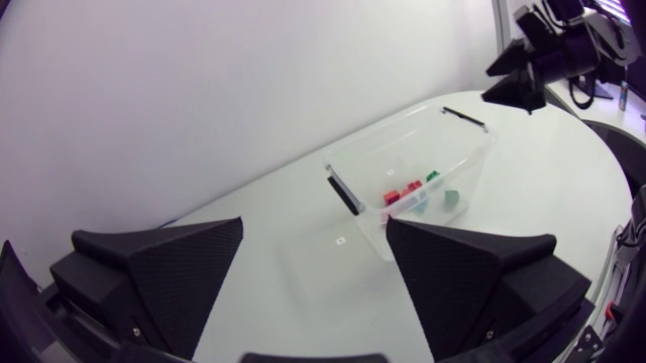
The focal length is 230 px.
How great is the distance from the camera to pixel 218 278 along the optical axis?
7.7 cm

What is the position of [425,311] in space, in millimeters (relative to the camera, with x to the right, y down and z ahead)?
(42, 55, 65)

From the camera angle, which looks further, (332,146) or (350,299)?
(332,146)

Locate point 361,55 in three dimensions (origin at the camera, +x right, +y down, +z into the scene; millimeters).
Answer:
(160, -360, 686)

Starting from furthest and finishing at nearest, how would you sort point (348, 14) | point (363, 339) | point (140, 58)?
point (348, 14), point (140, 58), point (363, 339)

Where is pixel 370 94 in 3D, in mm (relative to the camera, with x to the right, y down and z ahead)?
(203, -249, 767)

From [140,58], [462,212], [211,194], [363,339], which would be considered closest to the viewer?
[363,339]

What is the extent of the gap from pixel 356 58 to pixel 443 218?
1.815 ft

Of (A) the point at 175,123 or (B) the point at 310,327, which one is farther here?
(A) the point at 175,123

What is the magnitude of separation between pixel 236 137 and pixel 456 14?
1.079 metres

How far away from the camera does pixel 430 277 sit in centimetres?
6.5

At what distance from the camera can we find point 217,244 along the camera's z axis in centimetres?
7.8

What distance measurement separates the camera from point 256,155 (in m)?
0.717

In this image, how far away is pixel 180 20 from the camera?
44.4 cm

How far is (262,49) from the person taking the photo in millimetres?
573

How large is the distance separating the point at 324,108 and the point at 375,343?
0.657 meters

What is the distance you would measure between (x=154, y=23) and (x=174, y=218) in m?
0.643

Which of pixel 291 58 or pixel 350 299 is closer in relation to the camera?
pixel 350 299

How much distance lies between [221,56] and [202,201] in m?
0.473

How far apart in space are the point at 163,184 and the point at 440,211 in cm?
76.7

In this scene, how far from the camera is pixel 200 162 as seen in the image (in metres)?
0.655

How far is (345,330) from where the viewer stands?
0.300 m

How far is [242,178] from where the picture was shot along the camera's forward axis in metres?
0.735
